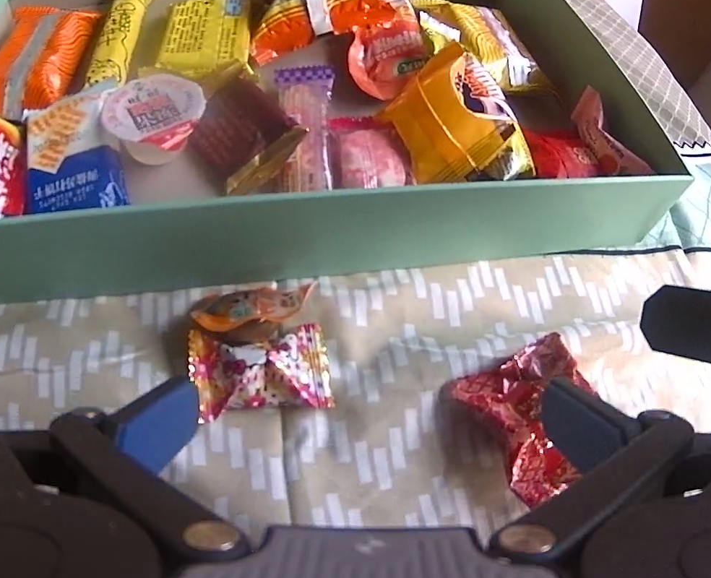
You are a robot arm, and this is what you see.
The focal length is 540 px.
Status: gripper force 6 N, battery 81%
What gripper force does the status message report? 6 N
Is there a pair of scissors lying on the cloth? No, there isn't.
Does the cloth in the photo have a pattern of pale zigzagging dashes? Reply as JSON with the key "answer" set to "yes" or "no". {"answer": "yes"}
Looking at this photo, what's the depth of the orange candy at pixel column 247, row 308? It's 202 mm away.
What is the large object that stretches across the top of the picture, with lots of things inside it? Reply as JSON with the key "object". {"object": "green box of wrapped snacks"}
